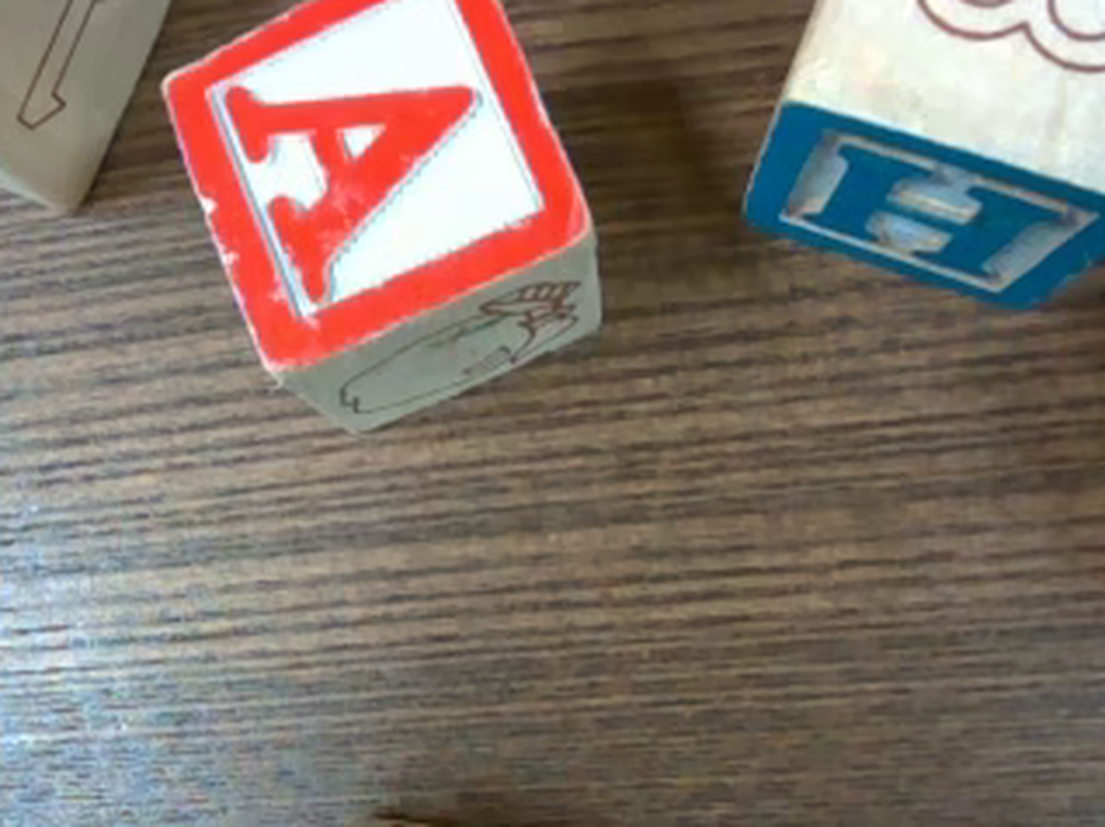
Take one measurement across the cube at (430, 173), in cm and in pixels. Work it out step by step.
Actual size ~ 3.0 cm
Opposite edges: (223, 262), (546, 124)
Size in pixels = sqrt((546 - 223)**2 + (262 - 124)**2) = 351 px
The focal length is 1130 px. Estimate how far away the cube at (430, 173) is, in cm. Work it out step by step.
Distance from the camera = focal length * actual size / size in pixels = 1130 * 3.0 / 351 = 9.7 cm
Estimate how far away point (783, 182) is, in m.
0.107
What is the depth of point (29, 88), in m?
0.117
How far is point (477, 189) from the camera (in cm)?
9.5
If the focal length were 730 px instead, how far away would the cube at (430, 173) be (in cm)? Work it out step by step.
Distance from the camera = focal length * actual size / size in pixels = 730 * 3.0 / 351 = 6.2 cm
